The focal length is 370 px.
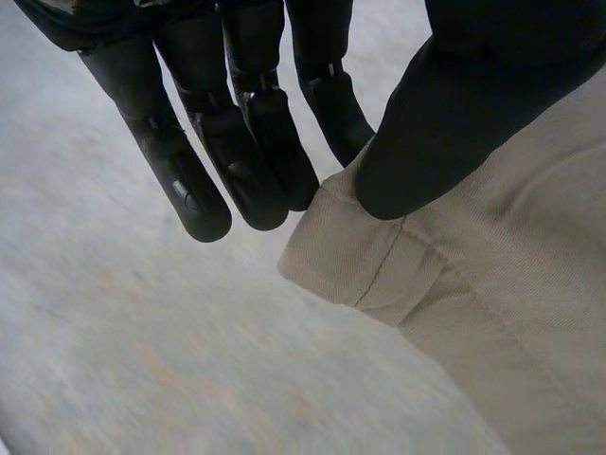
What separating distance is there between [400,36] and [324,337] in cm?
57.7

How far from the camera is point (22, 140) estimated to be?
0.757 meters

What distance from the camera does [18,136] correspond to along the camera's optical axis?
2.501 feet

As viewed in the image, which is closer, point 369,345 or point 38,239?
point 369,345

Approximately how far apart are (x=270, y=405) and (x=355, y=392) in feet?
0.388

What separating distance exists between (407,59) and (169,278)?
57.8 centimetres

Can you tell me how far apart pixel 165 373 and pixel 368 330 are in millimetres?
306

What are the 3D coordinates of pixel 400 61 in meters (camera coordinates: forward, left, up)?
(0.688, -0.179, 0.316)

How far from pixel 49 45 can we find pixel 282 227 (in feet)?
2.443

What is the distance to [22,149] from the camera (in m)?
0.749

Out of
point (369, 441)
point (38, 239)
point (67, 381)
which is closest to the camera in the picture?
point (369, 441)

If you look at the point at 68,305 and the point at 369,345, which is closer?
the point at 369,345

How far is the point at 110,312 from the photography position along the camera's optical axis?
59.4 centimetres

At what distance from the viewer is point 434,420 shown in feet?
1.554

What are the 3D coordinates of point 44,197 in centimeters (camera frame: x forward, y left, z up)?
(69.6, 48.9, 6.2)

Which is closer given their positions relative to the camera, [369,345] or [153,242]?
[369,345]

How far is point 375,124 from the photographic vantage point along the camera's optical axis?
2.124ft

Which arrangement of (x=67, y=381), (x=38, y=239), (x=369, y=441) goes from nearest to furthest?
(x=369, y=441) < (x=67, y=381) < (x=38, y=239)

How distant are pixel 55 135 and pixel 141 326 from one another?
0.461 m

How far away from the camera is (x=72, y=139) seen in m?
0.738

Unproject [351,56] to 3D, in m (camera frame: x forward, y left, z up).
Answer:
(0.712, -0.092, 0.335)

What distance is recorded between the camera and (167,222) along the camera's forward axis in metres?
0.638

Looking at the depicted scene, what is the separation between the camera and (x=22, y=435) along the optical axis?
54.6 centimetres
